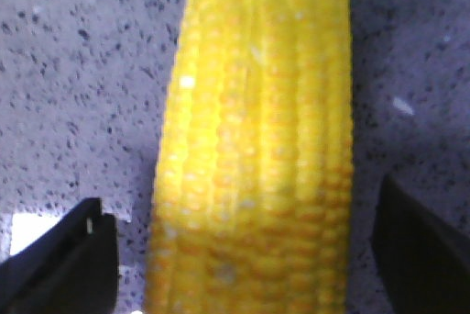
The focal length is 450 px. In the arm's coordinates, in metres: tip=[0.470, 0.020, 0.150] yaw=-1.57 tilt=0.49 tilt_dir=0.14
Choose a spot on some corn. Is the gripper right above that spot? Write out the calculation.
Corn: at (247, 261)
Spot straight below the gripper: (245, 228)
Gap right in the picture ≈ 0.001 m
Gap up in the picture ≈ -0.004 m
Picture right, in the arm's axes = (cos(yaw), sin(yaw)) = (cos(-1.57), sin(-1.57)) = (0.001, -1.000)
Picture up, in the arm's axes = (-sin(yaw), cos(yaw)) = (1.000, 0.001)
Move = gap right × picture right + gap up × picture up = 0.001 × (0.001, -1.000) + (-0.004) × (1.000, 0.001) = (-0.004, -0.001) m
Target = tip + move = (0.470, 0.020) + (-0.004, -0.001) = (0.466, 0.019) m
Distance to move = √((-0.004)² + (-0.001)²) = 0.004 m
Lined up (within 0.02 m)? 0.004 < 0.02, so yes
